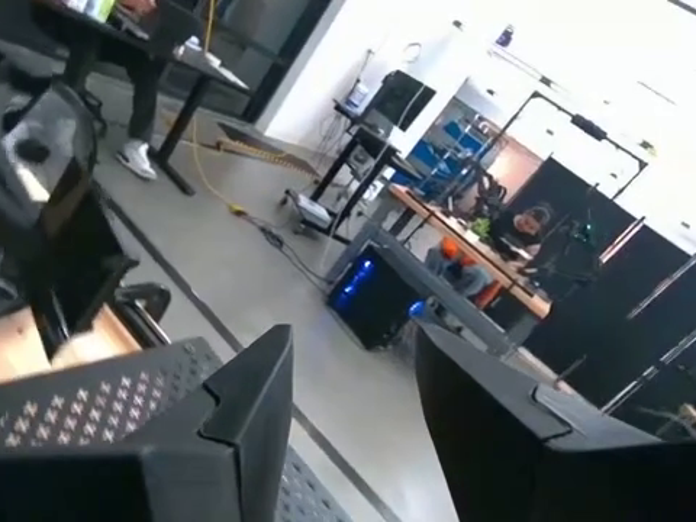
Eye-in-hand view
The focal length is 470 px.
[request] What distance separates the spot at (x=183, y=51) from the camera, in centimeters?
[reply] About 254.8cm
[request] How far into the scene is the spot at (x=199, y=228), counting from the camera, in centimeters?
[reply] About 284.0cm
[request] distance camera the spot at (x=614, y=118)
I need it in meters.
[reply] About 4.279m
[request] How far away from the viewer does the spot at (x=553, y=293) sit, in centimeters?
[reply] About 326.4cm
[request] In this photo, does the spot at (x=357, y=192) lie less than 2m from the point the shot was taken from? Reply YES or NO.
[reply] NO
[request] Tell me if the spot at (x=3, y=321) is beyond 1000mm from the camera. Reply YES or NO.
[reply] NO
